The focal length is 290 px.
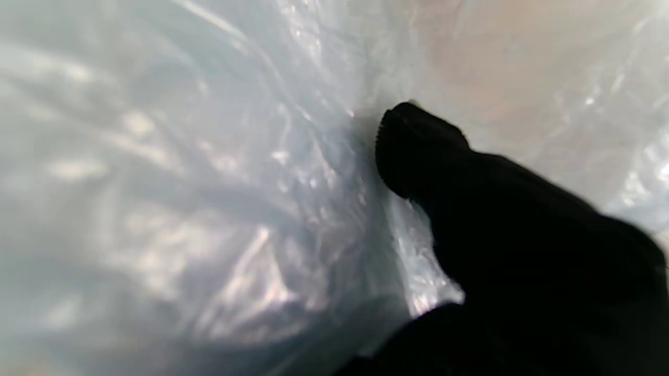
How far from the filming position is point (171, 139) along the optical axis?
0.238 ft

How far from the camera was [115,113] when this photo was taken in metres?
0.07

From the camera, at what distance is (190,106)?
0.248 feet

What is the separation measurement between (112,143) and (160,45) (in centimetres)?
2.9

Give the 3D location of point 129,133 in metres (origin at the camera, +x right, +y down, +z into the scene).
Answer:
(-0.049, -0.013, 0.068)

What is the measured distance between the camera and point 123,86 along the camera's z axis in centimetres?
6.9

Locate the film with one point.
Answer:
[209,183]

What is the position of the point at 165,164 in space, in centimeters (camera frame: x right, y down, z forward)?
(-4.2, -0.6, 7.1)

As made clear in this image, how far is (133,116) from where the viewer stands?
6.9cm

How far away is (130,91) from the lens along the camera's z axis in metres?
0.07

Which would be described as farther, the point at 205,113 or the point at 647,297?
the point at 205,113

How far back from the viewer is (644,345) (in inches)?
1.74

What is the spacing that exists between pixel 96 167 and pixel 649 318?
4.31 inches

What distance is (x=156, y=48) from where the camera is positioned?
0.07 m
